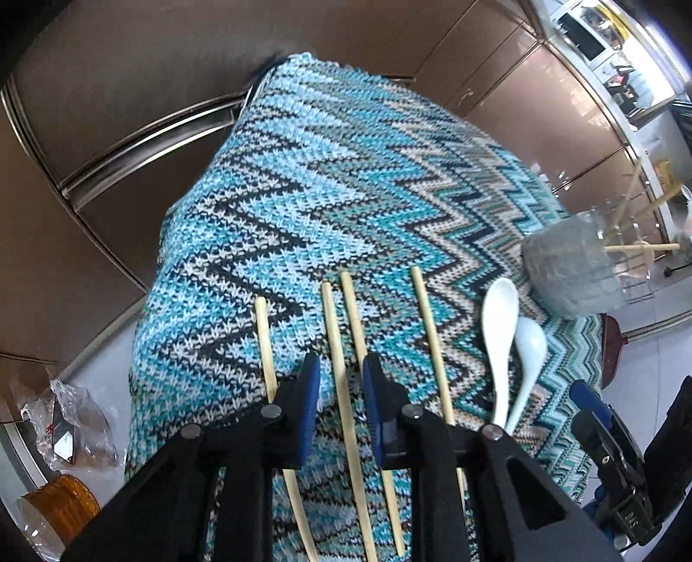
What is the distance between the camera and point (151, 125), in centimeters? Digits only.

16.1

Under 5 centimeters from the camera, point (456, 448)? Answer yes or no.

No

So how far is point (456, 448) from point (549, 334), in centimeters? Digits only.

24.0

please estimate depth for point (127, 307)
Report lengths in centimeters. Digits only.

38.7

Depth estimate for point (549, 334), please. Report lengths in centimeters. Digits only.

21.8

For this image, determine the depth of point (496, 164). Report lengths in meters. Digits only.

0.262

